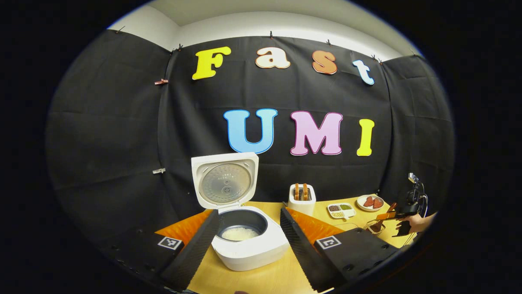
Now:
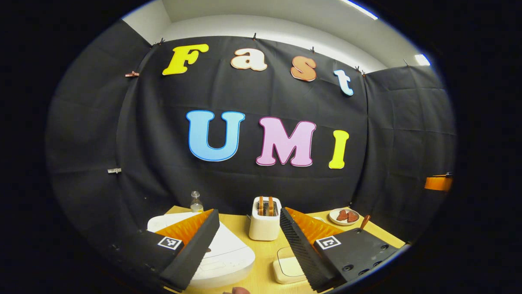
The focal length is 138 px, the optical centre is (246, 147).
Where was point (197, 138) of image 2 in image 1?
[236, 135]
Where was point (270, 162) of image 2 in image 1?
[303, 152]
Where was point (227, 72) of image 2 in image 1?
[254, 72]
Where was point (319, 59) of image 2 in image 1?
[337, 51]
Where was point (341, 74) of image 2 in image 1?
[360, 64]
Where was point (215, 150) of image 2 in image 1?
[253, 144]
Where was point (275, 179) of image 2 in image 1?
[308, 167]
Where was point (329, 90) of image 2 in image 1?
[351, 81]
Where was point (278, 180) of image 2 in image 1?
[311, 168]
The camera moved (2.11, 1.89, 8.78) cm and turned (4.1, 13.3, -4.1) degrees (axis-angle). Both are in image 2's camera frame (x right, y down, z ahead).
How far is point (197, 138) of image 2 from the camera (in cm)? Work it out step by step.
In image 1: (236, 135)
Lens distortion: small
Corrected for the turn = (236, 135) rotated by (-4.1, -13.3, 4.1) degrees = (203, 143)
Disparity in x = 203 - 197 = 6 px, too small to triangulate
Estimated depth ≈ 73.2 cm
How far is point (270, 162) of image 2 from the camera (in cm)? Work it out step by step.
In image 1: (303, 152)
Lens distortion: small
Corrected for the turn = (303, 152) rotated by (-4.1, -13.3, 4.1) degrees = (268, 164)
Disparity in x = 268 - 270 = -2 px, too small to triangulate
Estimated depth ≈ 76.3 cm
